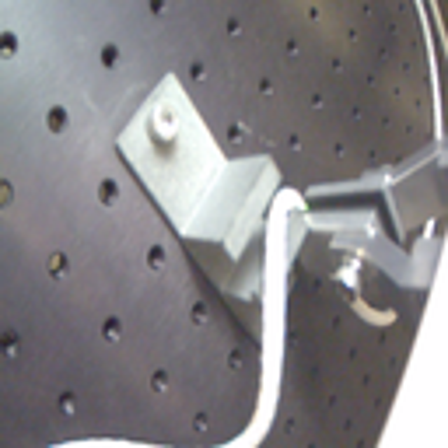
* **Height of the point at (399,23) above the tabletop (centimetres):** 0
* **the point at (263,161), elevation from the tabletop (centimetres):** 3
